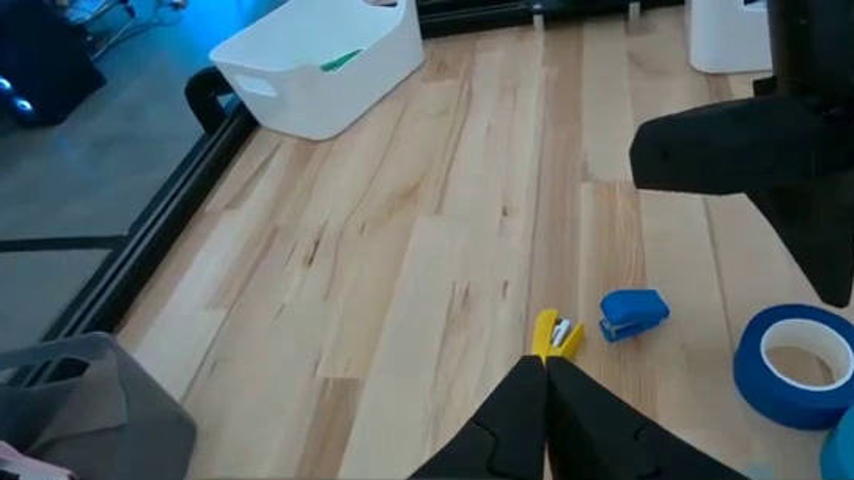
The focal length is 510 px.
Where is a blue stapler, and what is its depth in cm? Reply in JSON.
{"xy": [633, 307], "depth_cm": 29.7}
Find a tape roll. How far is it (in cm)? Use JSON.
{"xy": [801, 406], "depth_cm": 24.3}
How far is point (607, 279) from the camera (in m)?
0.341
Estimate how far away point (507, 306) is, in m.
0.342
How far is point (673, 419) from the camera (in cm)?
27.4
